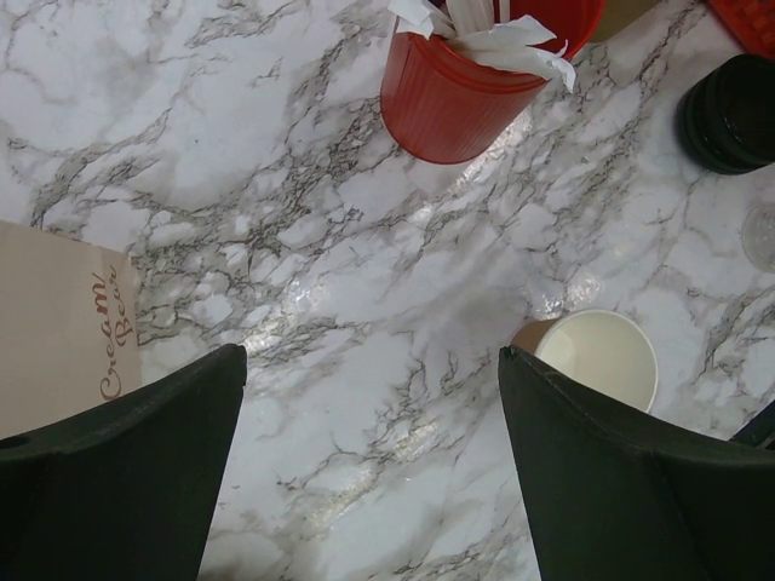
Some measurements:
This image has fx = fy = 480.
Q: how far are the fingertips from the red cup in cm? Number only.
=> 19.7
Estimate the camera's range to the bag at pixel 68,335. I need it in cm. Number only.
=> 27.0
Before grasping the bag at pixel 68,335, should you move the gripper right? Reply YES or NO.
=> NO
